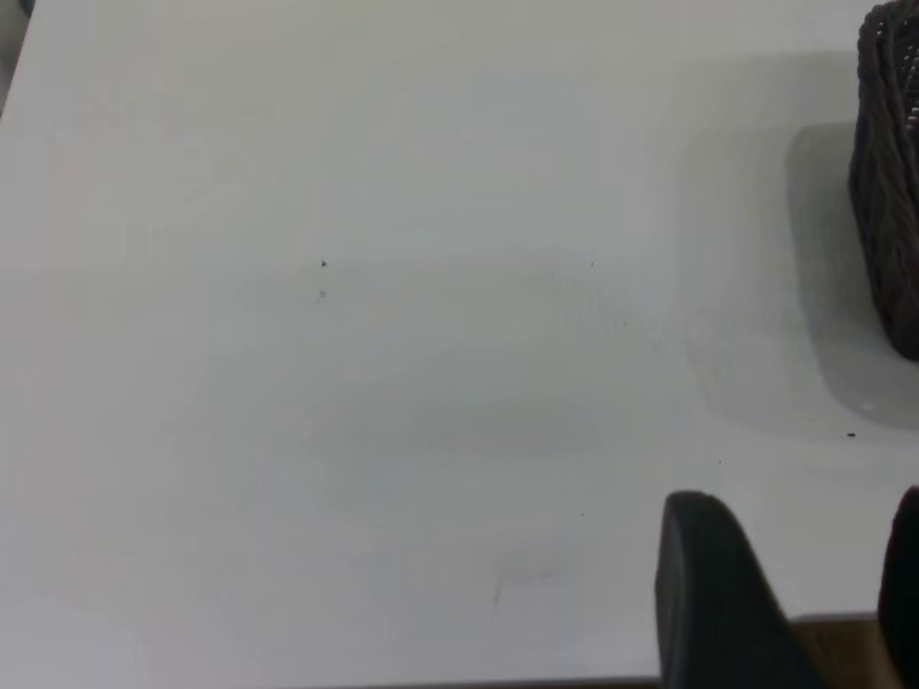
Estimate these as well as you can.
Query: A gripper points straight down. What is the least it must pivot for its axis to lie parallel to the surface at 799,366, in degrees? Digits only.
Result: 90
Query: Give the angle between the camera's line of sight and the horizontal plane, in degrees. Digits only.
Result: 63
